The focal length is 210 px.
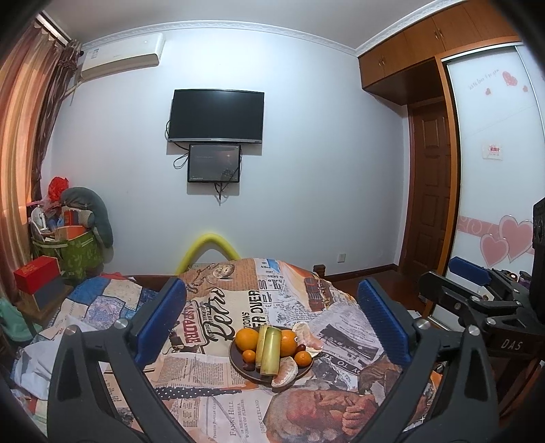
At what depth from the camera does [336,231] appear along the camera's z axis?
1963mm

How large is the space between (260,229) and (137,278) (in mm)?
1054

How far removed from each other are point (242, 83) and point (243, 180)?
841mm

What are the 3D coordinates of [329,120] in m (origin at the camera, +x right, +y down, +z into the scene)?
(0.522, -0.924, 1.737)

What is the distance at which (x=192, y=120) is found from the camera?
4.468 feet

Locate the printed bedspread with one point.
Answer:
(218, 409)

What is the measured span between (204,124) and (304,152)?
0.86 m

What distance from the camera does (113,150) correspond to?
4.191 feet

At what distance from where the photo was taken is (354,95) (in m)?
1.76

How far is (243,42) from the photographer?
1.38 meters

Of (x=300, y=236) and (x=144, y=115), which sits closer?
(x=144, y=115)

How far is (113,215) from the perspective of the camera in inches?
53.75

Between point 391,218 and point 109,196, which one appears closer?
point 109,196

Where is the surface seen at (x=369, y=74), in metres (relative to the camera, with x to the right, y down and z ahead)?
(0.986, -1.481, 1.592)

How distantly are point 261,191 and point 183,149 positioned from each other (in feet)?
2.35

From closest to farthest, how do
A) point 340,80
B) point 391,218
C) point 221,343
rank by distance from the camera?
point 221,343 → point 340,80 → point 391,218

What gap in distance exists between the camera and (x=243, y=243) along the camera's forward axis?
67.91 inches

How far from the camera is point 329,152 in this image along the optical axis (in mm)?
1791

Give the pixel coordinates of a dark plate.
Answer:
(238, 361)
